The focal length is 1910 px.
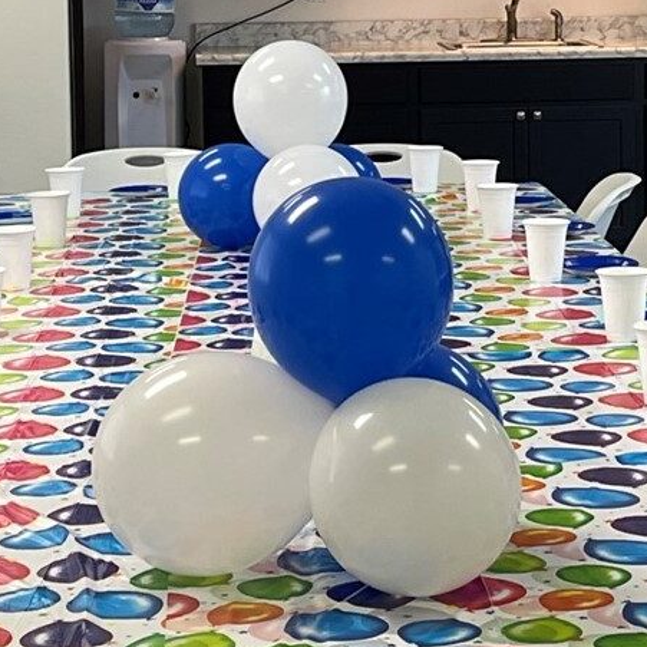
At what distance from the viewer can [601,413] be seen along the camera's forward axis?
2.49 meters

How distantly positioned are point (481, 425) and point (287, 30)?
6844mm

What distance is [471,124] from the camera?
25.9ft

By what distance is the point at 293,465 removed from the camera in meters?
1.84

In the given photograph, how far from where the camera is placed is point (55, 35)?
6837 millimetres

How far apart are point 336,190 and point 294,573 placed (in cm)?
44

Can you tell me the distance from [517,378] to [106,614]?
1070 millimetres

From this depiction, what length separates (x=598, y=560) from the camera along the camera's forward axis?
6.19ft

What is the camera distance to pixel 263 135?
4.16m

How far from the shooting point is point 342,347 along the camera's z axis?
1.91 metres

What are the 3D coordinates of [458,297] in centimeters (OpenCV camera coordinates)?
(24, -5, 337)

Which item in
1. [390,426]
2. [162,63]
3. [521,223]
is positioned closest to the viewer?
[390,426]

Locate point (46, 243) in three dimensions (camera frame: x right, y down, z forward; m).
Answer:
(-0.58, -0.17, 4.04)

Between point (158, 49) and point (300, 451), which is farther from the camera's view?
point (158, 49)

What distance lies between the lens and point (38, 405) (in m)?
2.62

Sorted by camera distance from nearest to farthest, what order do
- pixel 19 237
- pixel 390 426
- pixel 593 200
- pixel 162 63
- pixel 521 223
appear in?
pixel 390 426 → pixel 19 237 → pixel 521 223 → pixel 593 200 → pixel 162 63

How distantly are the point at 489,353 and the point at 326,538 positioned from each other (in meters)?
1.13

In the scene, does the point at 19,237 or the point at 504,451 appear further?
the point at 19,237

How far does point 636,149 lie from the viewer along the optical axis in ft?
26.2

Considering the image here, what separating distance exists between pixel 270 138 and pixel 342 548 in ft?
8.08

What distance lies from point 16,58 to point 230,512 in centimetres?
527

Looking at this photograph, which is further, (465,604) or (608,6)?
(608,6)

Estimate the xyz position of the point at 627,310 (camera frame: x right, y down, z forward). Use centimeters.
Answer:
(47, -2, 291)
